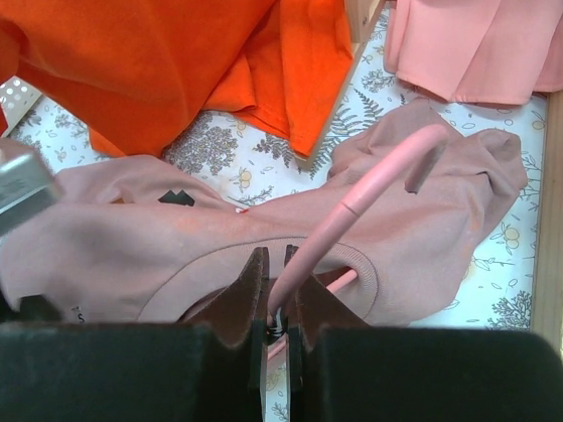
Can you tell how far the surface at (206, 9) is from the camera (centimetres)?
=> 30.6 cm.
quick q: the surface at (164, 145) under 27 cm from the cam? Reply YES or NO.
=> NO.
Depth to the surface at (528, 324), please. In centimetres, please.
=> 28.7 cm.
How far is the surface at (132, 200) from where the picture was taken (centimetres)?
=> 32.1 cm.
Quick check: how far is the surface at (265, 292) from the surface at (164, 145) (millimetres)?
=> 302 mm.
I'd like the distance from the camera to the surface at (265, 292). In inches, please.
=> 3.9 in.
